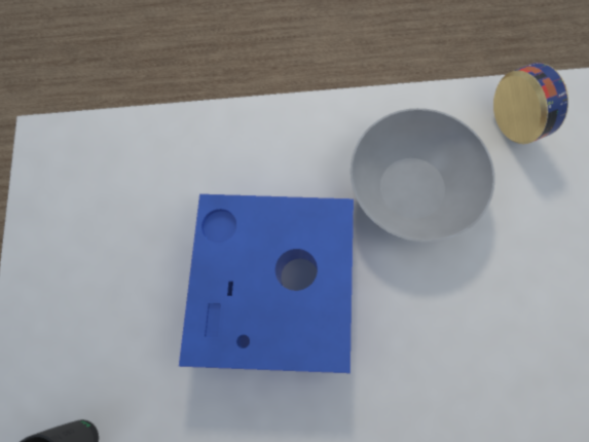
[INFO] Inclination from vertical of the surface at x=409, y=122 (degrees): 35°
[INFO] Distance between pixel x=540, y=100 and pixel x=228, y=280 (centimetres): 38.0 centimetres
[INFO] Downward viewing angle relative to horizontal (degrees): 72°
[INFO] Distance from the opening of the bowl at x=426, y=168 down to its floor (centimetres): 4.5 centimetres
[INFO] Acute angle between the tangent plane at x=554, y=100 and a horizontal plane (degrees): 29°
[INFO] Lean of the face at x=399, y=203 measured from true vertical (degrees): 90°
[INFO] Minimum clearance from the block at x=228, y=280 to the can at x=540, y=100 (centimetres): 22.2 centimetres
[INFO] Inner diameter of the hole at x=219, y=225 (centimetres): 3.7 centimetres
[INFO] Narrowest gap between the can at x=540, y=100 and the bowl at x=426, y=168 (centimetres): 5.8 centimetres
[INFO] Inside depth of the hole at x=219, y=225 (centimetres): 0.7 centimetres
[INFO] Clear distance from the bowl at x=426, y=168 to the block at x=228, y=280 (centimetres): 0.4 centimetres
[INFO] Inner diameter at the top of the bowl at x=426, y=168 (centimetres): 15.6 centimetres
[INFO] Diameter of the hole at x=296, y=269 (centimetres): 4.4 centimetres
